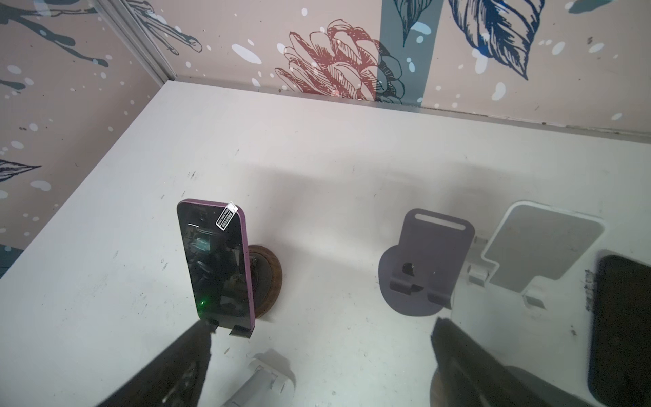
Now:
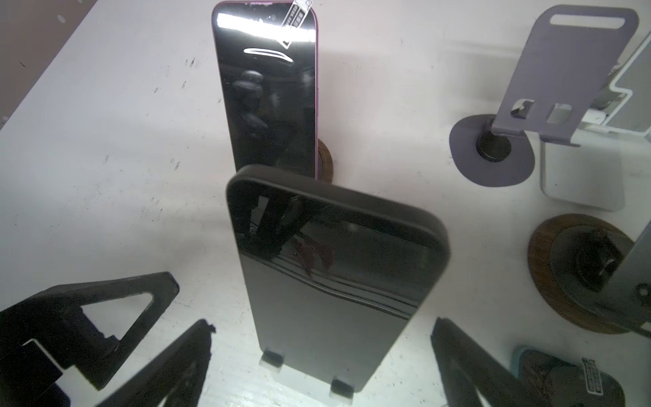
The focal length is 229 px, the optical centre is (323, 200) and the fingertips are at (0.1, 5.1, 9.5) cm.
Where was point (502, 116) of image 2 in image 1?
[397, 270]
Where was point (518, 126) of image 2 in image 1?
[409, 281]
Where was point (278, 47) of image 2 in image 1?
[217, 229]
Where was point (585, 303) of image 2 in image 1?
out of view
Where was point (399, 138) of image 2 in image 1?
[338, 259]
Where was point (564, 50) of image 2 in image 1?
[427, 237]
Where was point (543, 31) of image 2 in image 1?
[411, 221]
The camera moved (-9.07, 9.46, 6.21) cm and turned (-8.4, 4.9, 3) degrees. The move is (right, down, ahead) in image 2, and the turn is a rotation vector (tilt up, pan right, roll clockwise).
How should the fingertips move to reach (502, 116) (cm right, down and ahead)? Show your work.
In image 1: (397, 270)
Lens distortion: small
With the camera's turn undone = (397, 270) rotated by (8.4, -4.9, -3) degrees = (376, 230)
Parallax in x = 376 - 502 = -126 px
Pixels from centre = 376 - 323 = 53 px
Depth = (focal length * move right - pixels from centre * move ahead) / parallax = (229 * (-9.07) - 53 * 6.21) / (-126) = (-2077.03 - 329.13) / (-126) = -2406.16 / (-126) = 19.1 cm
Right of the camera: about 15.0 cm
Down from the camera: about -6.6 cm
Offset = (right, down, depth) - fingertips = (15.0, -6.6, 19.1) - (0.1, 5.1, 9.5) = (14.9, -11.7, 9.6) cm
Between the fingers? no
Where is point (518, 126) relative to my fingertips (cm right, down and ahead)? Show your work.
In image 1: (409, 281)
Lens distortion: small
With the camera's turn undone = (409, 281) rotated by (8.4, -4.9, -3) degrees = (388, 239)
Parallax in x = 388 - 518 = -130 px
Pixels from centre = 388 - 323 = 65 px
Depth = (focal length * move right - pixels from centre * move ahead) / parallax = (229 * (-9.07) - 65 * 6.21) / (-130) = (-2077.03 - 403.65) / (-130) = -2480.68 / (-130) = 19.1 cm
Right of the camera: about 16.4 cm
Down from the camera: about -5.8 cm
Offset = (right, down, depth) - fingertips = (16.4, -5.8, 19.1) - (0.1, 5.1, 9.5) = (16.3, -10.9, 9.6) cm
Between the fingers? no
